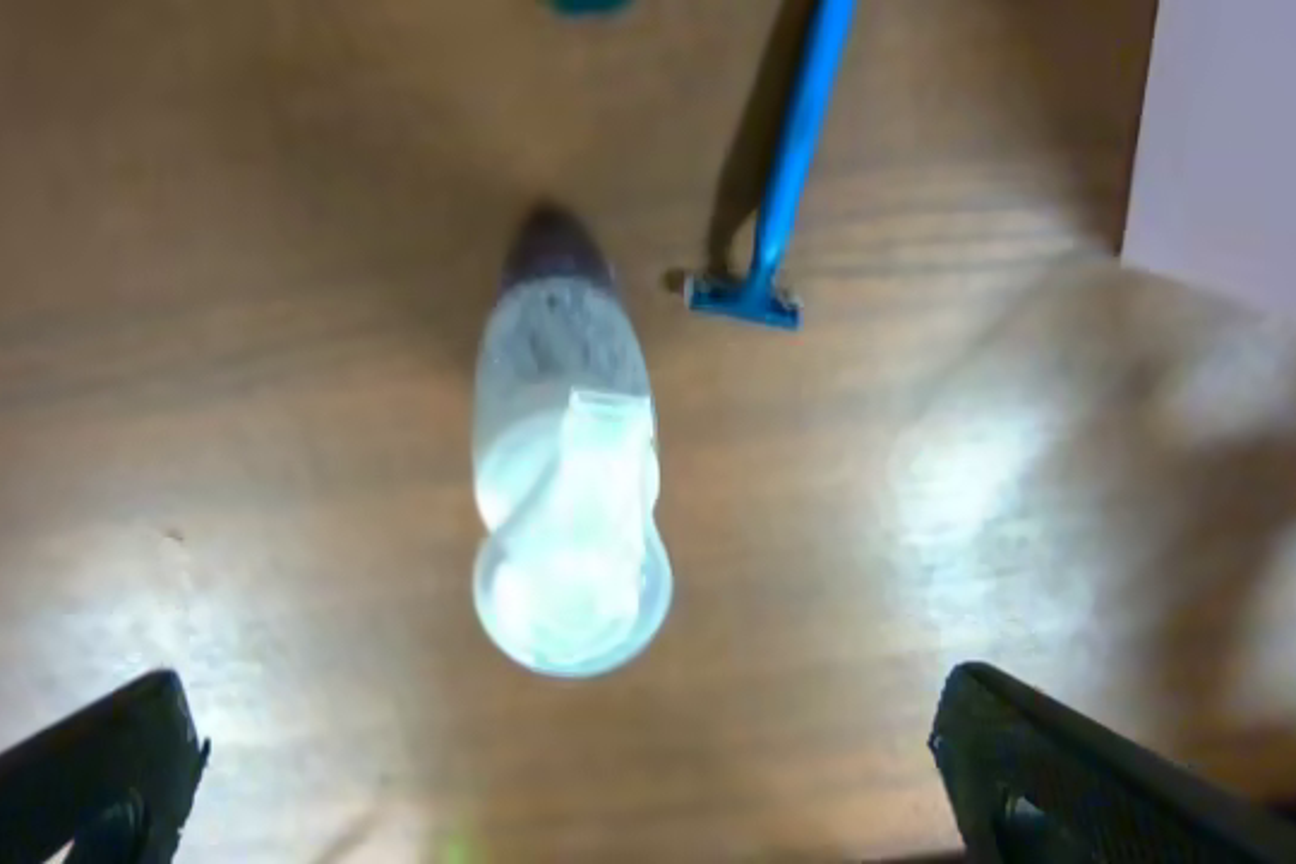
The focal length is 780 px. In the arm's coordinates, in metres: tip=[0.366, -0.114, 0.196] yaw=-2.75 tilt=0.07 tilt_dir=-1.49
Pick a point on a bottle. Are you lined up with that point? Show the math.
Bottle: at (570, 572)
Spot straight below the gripper: (565, 536)
Error right in the picture ≈ 0.000 m
Error up in the picture ≈ -0.008 m
Picture right, in the arm's axes = (cos(yaw), sin(yaw)) = (cos(-2.75), sin(-2.75)) = (-0.924, -0.382)
Picture up, in the arm's axes = (-sin(yaw), cos(yaw)) = (0.382, -0.924)
Move = error right × picture right + error up × picture up = 0.000 × (-0.924, -0.382) + (-0.008) × (0.382, -0.924) = (-0.003, 0.007) m
Target = tip + move = (0.366, -0.114) + (-0.003, 0.007) = (0.363, -0.107) m
Distance to move = √((-0.003)² + 0.007²) = 0.008 m
Lined up (within 0.02 m)? 0.008 < 0.02, so yes
